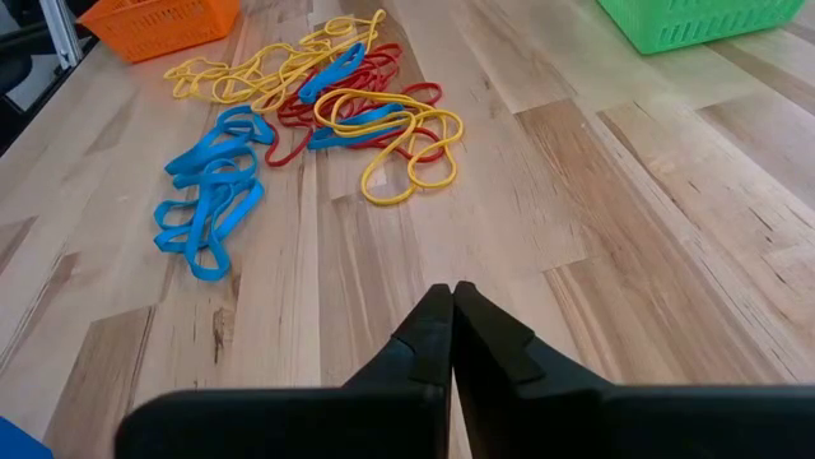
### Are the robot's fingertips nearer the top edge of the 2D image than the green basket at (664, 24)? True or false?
false

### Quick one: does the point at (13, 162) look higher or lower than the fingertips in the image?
higher

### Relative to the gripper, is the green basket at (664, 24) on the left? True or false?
false

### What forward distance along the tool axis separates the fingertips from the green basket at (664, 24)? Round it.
18 centimetres

